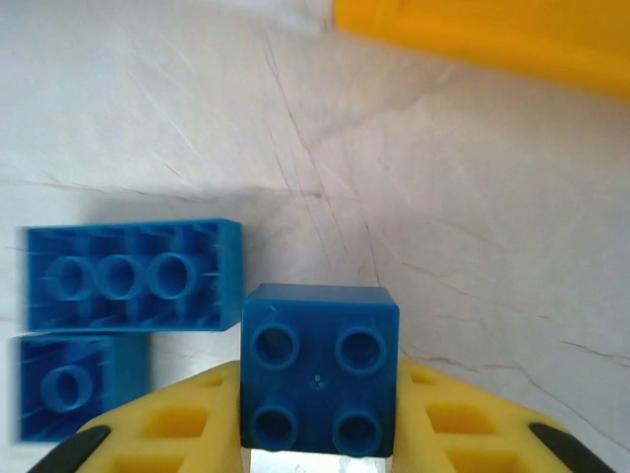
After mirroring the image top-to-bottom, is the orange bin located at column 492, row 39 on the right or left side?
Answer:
right
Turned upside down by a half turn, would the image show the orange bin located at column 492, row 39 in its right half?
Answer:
no
